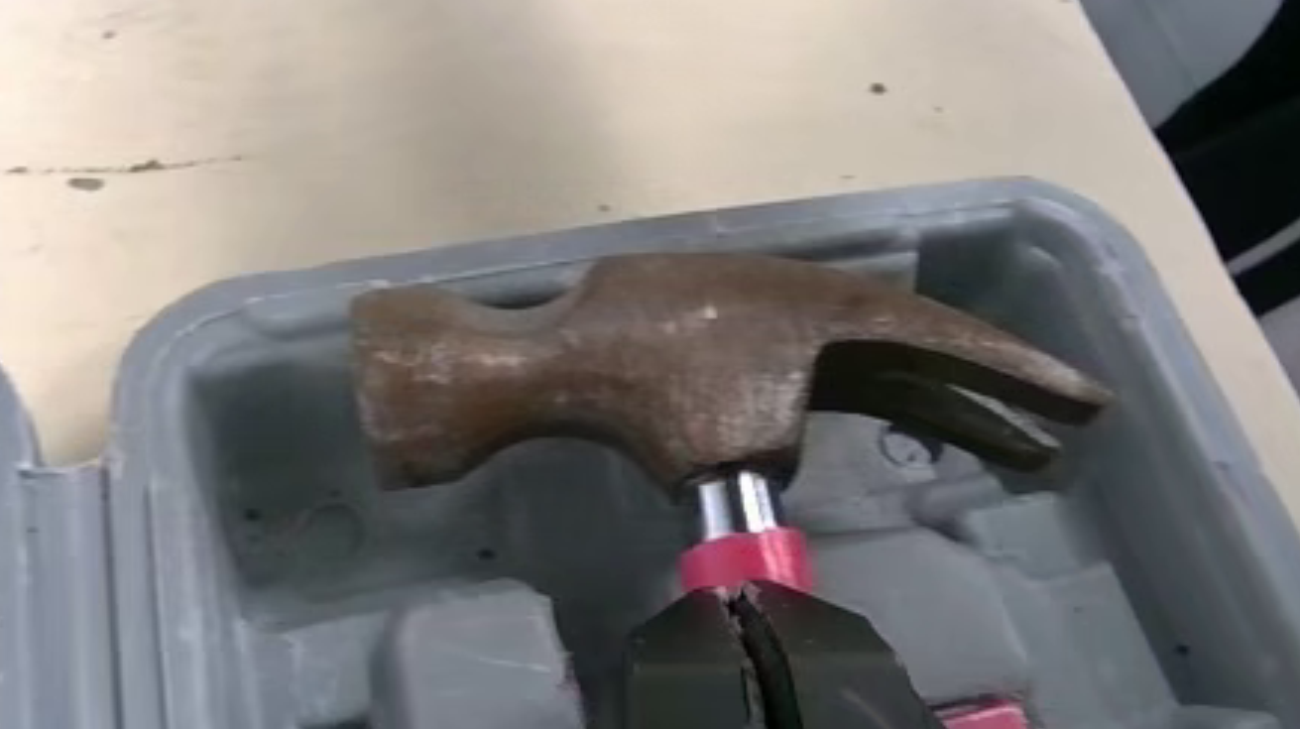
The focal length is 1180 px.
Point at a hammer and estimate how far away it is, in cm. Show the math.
Location: (691, 361)
Endpoints: (361, 421), (1084, 421)
Size in pixels = 1084 - 361 = 723 px
Real size: about 7.3 cm
Depth = focal length * real size / size in pixels = 1180 * 7.3 / 723 = 11.9 cm
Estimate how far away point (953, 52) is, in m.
0.183
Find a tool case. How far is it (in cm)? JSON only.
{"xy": [108, 665], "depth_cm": 10.9}
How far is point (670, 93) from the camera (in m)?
0.173
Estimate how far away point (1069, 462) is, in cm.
13.8
